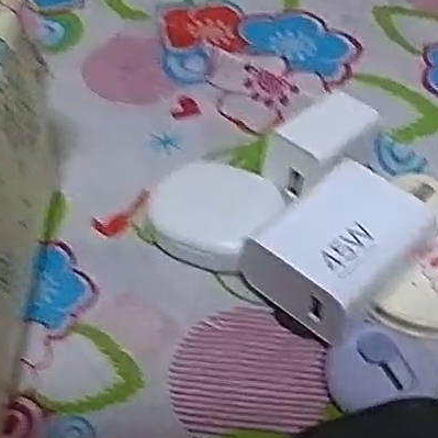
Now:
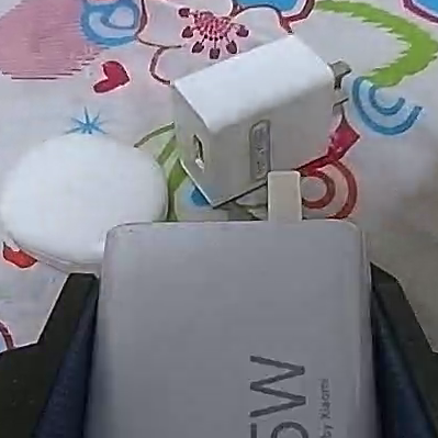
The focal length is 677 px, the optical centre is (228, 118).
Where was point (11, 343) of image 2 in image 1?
[98, 290]
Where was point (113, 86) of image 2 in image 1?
[187, 115]
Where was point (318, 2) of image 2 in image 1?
[354, 74]
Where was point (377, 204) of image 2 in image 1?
hidden
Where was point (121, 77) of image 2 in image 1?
[193, 109]
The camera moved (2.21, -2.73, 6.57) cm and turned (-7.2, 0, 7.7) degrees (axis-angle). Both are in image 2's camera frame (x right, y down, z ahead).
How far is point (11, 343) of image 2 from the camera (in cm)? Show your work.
Same point in image 1: (98, 290)
Lens distortion: too large to triangulate
Estimated depth: about 18.5 cm
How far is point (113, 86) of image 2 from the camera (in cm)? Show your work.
Same point in image 1: (187, 115)
Lens distortion: small
Without the rotation = (187, 115) rotated by (7.2, 0, -7.7) degrees = (181, 35)
Disparity in x = 181 - 113 = 68 px
Pixels from centre = 181 - 228 = -47 px
Depth = (focal length * move right - pixels from centre * move ahead) / disparity = (677 * 2.21 - (-47) * 6.57) / 68 = (1496.17 - (-308.79)) / 68 = 1804.96 / 68 = 26.5 cm
